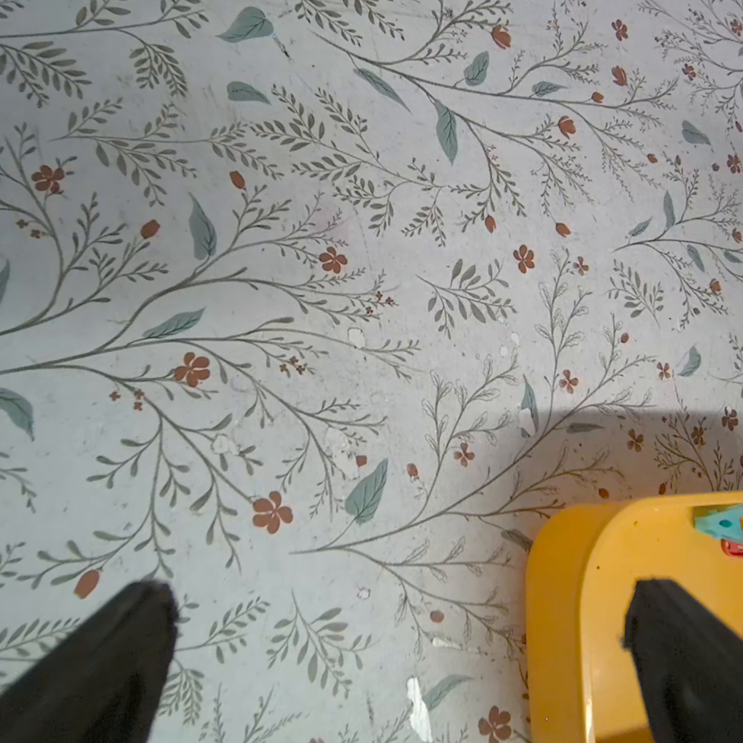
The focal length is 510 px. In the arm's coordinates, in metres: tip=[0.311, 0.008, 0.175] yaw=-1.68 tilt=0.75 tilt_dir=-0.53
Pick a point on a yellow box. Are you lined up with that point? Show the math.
Yellow box: pixel (595, 553)
Spot straight below the gripper: (289, 494)
Error right in the image: about 0.137 m
Error up in the image: about -0.025 m
Image right, in the arm's axes = (cos(yaw), sin(yaw)) = (cos(-1.68), sin(-1.68)) = (-0.109, -0.994)
Image up, in the arm's axes = (-sin(yaw), cos(yaw)) = (0.994, -0.109)
Move = error right * image right + error up * image up = 0.137 * (-0.109, -0.994) + (-0.025) * (0.994, -0.109) = (-0.040, -0.133) m
New position = tip + move = (0.311, 0.008) + (-0.040, -0.133) = (0.271, -0.125) m
Length of the move = sqrt((-0.040)^2 + (-0.133)^2) = 0.139 m
Lined up (within 0.02 m)? 0.139 >= 0.02, so no
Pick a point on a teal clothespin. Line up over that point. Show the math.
Teal clothespin: pixel (716, 524)
Spot straight below the gripper: (289, 494)
Error right in the image: about 0.297 m
Error up in the image: about -0.033 m
Image right, in the arm's axes = (cos(yaw), sin(yaw)) = (cos(-1.68), sin(-1.68)) = (-0.109, -0.994)
Image up, in the arm's axes = (-sin(yaw), cos(yaw)) = (0.994, -0.109)
Move = error right * image right + error up * image up = 0.297 * (-0.109, -0.994) + (-0.033) * (0.994, -0.109) = (-0.065, -0.292) m
New position = tip + move = (0.311, 0.008) + (-0.065, -0.292) = (0.246, -0.284) m
Length of the move = sqrt((-0.065)^2 + (-0.292)^2) = 0.299 m
Lined up already (within 0.02 m)? 0.299 >= 0.02, so no
